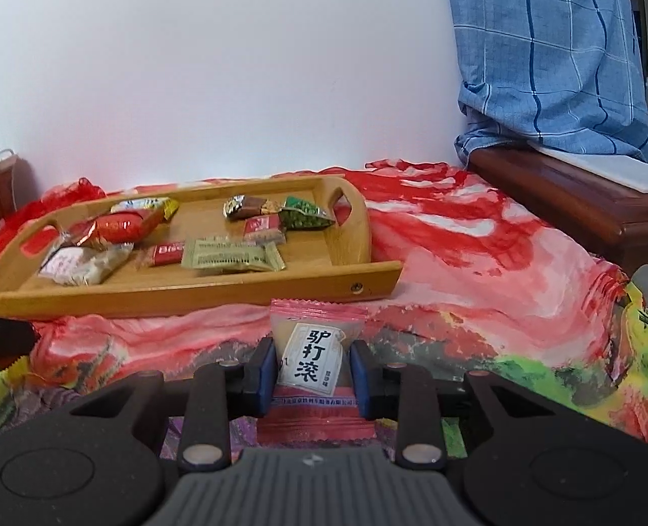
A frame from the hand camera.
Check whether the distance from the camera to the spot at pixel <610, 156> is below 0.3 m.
no
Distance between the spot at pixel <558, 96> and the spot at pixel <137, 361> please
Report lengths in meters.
0.761 m
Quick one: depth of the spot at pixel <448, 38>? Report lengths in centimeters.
60.9 cm
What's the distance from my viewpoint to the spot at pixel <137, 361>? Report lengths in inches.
8.3 in
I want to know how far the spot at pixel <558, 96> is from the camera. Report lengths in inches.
22.0 in
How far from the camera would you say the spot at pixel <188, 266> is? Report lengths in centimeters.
26.8 cm
